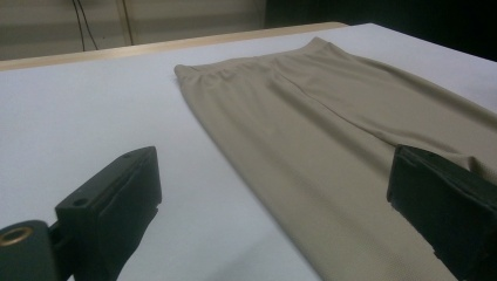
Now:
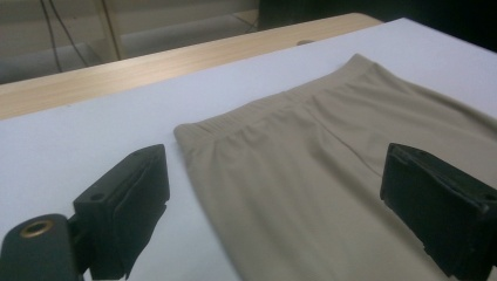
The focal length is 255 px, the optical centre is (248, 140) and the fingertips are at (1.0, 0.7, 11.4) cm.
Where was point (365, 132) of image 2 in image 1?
[308, 76]
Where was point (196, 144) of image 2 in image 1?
[187, 74]
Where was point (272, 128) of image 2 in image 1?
[241, 71]
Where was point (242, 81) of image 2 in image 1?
[226, 49]
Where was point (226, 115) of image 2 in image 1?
[211, 64]
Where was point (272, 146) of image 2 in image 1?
[239, 80]
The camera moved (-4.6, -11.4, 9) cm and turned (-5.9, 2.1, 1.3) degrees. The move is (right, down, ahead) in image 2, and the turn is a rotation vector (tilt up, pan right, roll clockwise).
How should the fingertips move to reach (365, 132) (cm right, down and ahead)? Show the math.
Match in image 1: (308, 76)
Lens distortion: small
Without the rotation = (308, 76) rotated by (5.9, -2.1, -1.3) degrees = (298, 47)
Parallax in y = 47 − 132 = -85 px
Pixels from centre = 47 − 140 = -93 px
Depth = (focal length × move down − pixels from centre × move ahead) ÷ parallax = (255 × (-11.4) − (-93) × 9) ÷ (-85) = (-2907 − (-837)) ÷ (-85) = -2070 ÷ (-85) = 24.4 cm
Right of the camera = (x − centre x) × depth ÷ focal length = (365 − 248) × 24.4 ÷ 255 = 11.2 cm
Down from the camera = (y − centre y) × depth ÷ focal length = (132 − 140) × 24.4 ÷ 255 = -0.8 cm
Offset = (right, down, depth) − fingertips = (11.2, -0.8, 24.4) − (1.0, 0.7, 11.4) = (10.2, -1.5, 13.0) cm
Between the fingers? no
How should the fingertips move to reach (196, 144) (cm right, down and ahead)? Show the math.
Match in image 1: (187, 74)
Lens distortion: small
Without the rotation = (187, 74) rotated by (5.9, -2.1, -1.3) degrees = (173, 46)
Parallax in y = 46 − 144 = -98 px
Pixels from centre = 46 − 140 = -94 px
Depth = (focal length × move down − pixels from centre × move ahead) ÷ parallax = (255 × (-11.4) − (-94) × 9) ÷ (-98) = (-2907 − (-846)) ÷ (-98) = -2061 ÷ (-98) = 21.0 cm
Right of the camera = (x − centre x) × depth ÷ focal length = (196 − 248) × 21.0 ÷ 255 = -4.3 cm
Down from the camera = (y − centre y) × depth ÷ focal length = (144 − 140) × 21.0 ÷ 255 = 0.3 cm
Offset = (right, down, depth) − fingertips = (-4.3, 0.3, 21.0) − (1.0, 0.7, 11.4) = (-5.3, -0.4, 9.6) cm
Between the fingers? no
